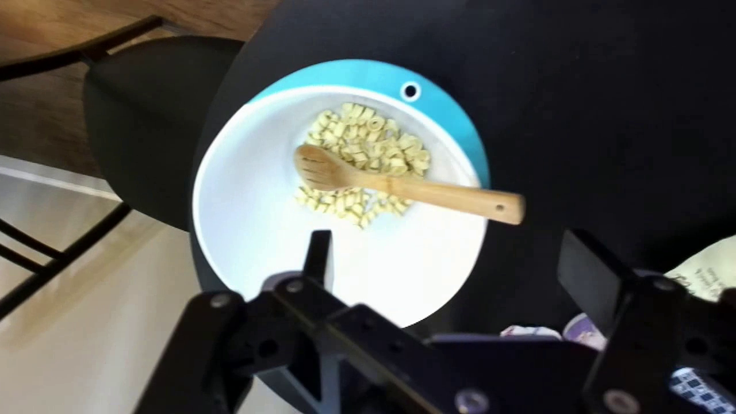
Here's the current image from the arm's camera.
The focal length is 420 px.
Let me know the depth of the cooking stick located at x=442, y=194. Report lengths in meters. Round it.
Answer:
0.39 meters.
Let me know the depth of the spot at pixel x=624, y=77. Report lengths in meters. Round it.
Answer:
0.46 meters.
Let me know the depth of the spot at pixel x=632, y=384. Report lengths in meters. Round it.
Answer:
0.07 meters.
